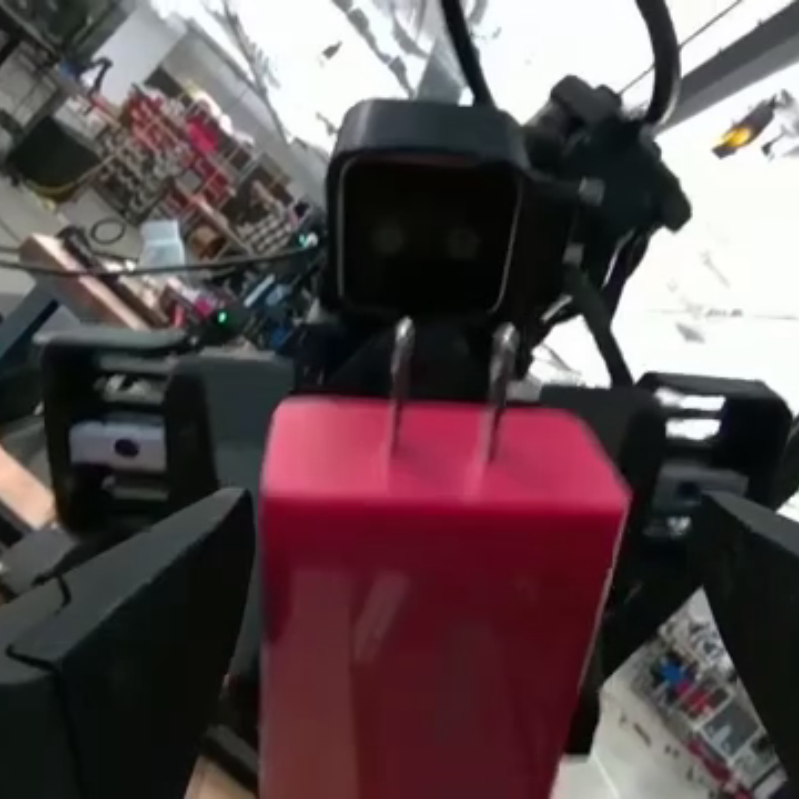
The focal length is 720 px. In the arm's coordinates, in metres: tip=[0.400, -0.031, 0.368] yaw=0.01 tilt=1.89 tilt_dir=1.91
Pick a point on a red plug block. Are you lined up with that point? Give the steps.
Red plug block: pixel (440, 547)
Where the gripper would land, going straight down: (274, 732)
Offset right in the picture ~ -0.004 m
Offset up in the picture ~ -0.025 m, after correcting for the viewing angle (in raw pixels, the point is above the landing spot)
Picture right, in the arm's axes = (cos(yaw), sin(yaw)) = (cos(0.01), sin(0.01)) = (1.000, 0.010)
Picture up, in the arm's axes = (-sin(yaw), cos(yaw)) = (-0.010, 1.000)
Move = offset right * picture right + offset up * picture up = -0.004 * (1.000, 0.010) + (-0.025) * (-0.010, 1.000) = (-0.004, -0.025) m
New position = tip + move = (0.400, -0.031) + (-0.004, -0.025) = (0.396, -0.056) m
Distance to move = sqrt((-0.004)**2 + (-0.025)**2) = 0.025 m
Lined up (within 0.02 m)? 0.025 >= 0.02, so no
